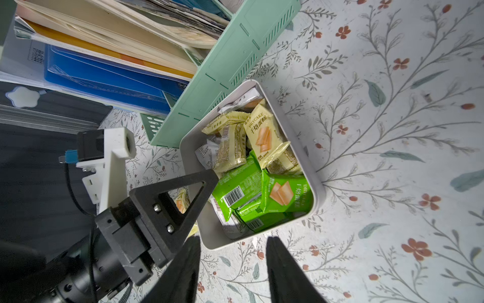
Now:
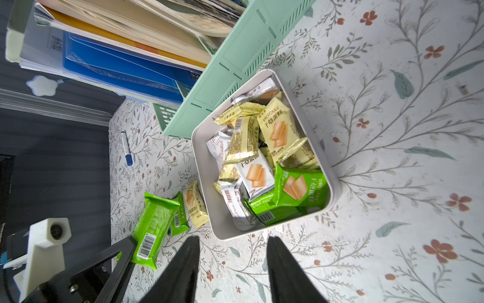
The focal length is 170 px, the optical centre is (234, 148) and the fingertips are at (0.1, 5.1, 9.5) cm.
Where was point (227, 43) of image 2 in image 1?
[212, 54]
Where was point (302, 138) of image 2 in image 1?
[285, 142]
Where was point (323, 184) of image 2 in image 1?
[307, 189]
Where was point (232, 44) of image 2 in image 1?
[217, 55]
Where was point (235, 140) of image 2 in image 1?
[223, 148]
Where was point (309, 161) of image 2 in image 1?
[294, 167]
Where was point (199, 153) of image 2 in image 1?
[187, 162]
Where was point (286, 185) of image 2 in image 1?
[272, 191]
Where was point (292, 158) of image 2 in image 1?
[278, 165]
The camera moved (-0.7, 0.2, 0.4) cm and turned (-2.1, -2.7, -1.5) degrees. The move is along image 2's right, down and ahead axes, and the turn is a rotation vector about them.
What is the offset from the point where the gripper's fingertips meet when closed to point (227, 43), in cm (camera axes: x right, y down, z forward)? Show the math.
In image 1: (212, 54)
Lens distortion: small
Without the rotation = (212, 54) rotated by (2.1, 2.7, 1.5) degrees = (222, 46)
Shift in x = 222 − 227 = -5 px, too small to triangulate
Estimated depth ≈ 24.6 cm
Right of the camera ≈ -1.0 cm
Down from the camera ≈ -14.2 cm
From the fingertips = (right, down, depth) − fingertips = (-1.0, -14.2, 24.6) − (0.1, 5.1, 9.5) = (-1.1, -19.3, 15.1) cm
Would the fingertips close on that exact spot? no
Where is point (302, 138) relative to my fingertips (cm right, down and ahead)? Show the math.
In image 1: (285, 142)
Lens distortion: small
Without the rotation = (285, 142) rotated by (2.1, 2.7, 1.5) degrees = (294, 137)
Shift in x = 294 − 302 = -8 px, too small to triangulate
Estimated depth ≈ 19.8 cm
Right of the camera = (x − centre x) × depth ÷ focal length = (302 − 234) × 19.8 ÷ 170 = 7.9 cm
Down from the camera = (y − centre y) × depth ÷ focal length = (138 − 148) × 19.8 ÷ 170 = -1.2 cm
From the fingertips = (right, down, depth) − fingertips = (7.9, -1.2, 19.8) − (0.1, 5.1, 9.5) = (7.8, -6.3, 10.3) cm
Would the fingertips close on that exact spot? no
